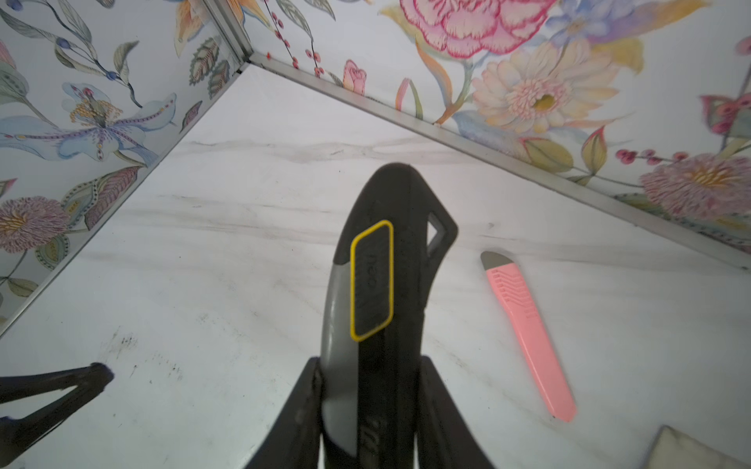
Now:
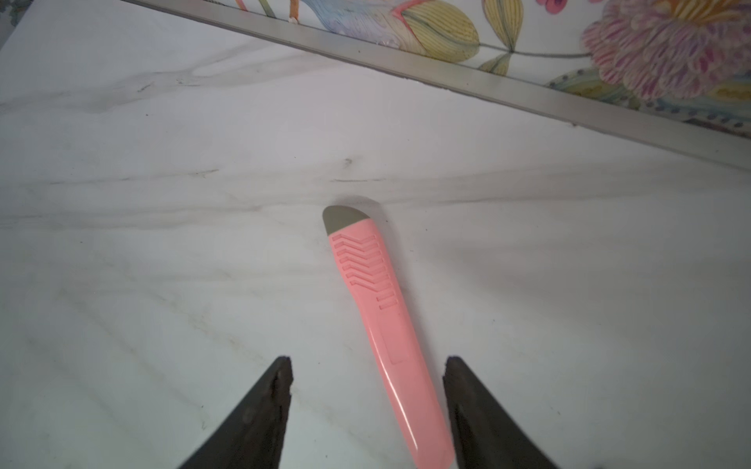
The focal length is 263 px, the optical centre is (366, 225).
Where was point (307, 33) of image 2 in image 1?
[445, 134]
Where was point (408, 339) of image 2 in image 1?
[545, 338]
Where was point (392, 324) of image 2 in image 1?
[534, 328]
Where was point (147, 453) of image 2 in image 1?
hidden
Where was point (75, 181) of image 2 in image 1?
[284, 207]
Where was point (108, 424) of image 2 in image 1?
hidden
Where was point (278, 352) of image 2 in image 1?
[448, 339]
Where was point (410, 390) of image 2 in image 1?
[547, 370]
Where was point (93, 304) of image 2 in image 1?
[306, 293]
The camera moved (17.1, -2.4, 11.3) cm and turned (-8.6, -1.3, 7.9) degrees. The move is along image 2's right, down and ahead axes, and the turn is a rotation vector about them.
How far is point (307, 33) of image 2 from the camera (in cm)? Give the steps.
Match in image 1: (445, 134)
Lens distortion: small, but non-square pixels can throw off triangulation
Depth ~ 26.4 cm
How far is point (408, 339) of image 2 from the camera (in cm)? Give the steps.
Match in image 1: (545, 338)
Lens distortion: small, but non-square pixels can throw off triangulation
Depth ~ 15.9 cm
